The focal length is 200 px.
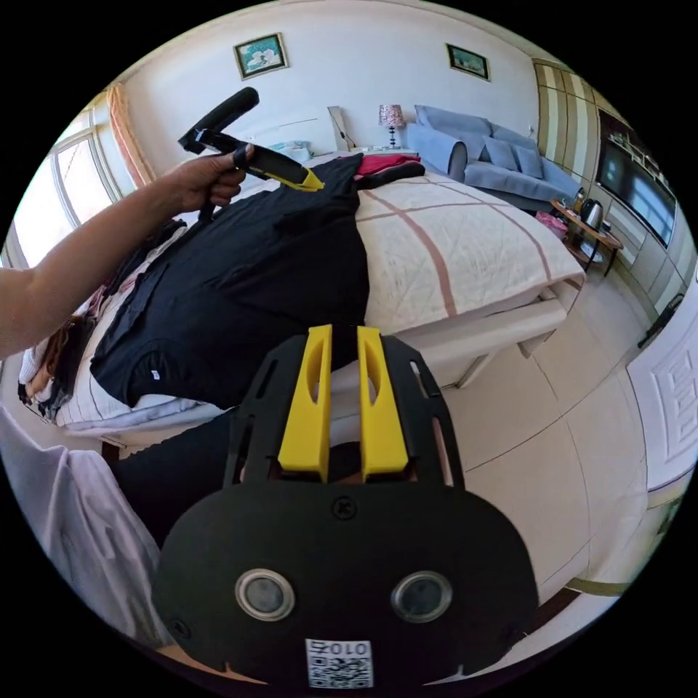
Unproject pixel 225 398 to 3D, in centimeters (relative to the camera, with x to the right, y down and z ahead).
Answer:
(-15.0, 5.2, 21.6)

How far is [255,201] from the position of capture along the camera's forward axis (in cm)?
45.2

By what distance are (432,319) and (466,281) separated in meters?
0.06

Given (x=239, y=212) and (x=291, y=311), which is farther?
(x=239, y=212)

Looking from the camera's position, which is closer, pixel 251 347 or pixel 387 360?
pixel 387 360

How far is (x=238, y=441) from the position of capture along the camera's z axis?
63 mm

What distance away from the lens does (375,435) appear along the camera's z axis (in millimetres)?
67

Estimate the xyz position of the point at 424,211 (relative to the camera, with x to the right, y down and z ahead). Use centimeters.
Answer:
(10.2, -19.6, 22.4)

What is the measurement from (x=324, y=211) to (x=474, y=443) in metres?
0.69

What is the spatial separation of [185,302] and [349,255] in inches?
8.88

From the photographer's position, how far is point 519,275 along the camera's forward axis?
0.18m

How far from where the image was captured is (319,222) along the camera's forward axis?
213 millimetres

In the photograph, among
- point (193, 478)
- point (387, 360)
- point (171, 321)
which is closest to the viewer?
point (387, 360)

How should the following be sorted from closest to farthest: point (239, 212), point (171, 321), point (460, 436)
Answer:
1. point (171, 321)
2. point (239, 212)
3. point (460, 436)

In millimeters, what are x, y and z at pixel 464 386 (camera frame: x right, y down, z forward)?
(385, 104, 608)

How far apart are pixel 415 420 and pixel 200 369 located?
237mm

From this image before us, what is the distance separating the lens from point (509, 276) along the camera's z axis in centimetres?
17.8

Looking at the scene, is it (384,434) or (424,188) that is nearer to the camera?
(384,434)

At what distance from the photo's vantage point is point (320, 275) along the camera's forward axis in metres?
0.18

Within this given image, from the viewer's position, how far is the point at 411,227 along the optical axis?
0.20m

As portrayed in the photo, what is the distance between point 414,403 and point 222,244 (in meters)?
0.39

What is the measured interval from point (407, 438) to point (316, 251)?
19.2 centimetres

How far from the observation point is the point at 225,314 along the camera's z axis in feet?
0.64
